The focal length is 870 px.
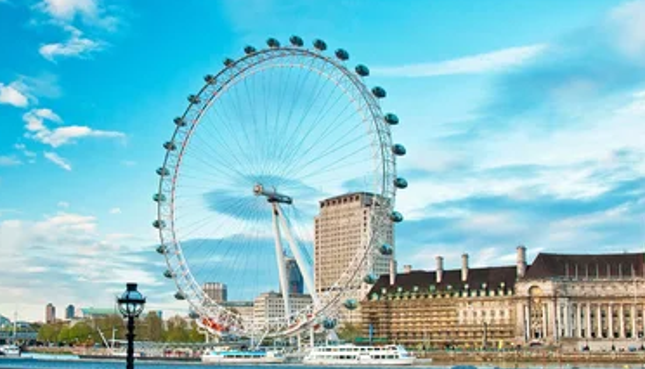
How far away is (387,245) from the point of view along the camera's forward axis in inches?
2728

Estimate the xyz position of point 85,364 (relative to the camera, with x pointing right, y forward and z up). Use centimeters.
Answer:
(-1074, 3885, -819)

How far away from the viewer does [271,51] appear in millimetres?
69607

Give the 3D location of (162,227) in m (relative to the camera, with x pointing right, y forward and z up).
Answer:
(-14.32, 77.21, -3.87)

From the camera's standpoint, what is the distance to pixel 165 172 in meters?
77.1

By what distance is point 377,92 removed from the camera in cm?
6610

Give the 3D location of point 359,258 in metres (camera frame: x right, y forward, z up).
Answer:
(3.02, 71.92, -6.11)

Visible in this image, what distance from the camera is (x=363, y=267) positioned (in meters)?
72.9

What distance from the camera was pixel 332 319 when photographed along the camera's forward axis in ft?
260

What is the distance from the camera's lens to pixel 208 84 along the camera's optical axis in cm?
7263

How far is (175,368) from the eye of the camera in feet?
112

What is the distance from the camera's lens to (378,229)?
6915 cm
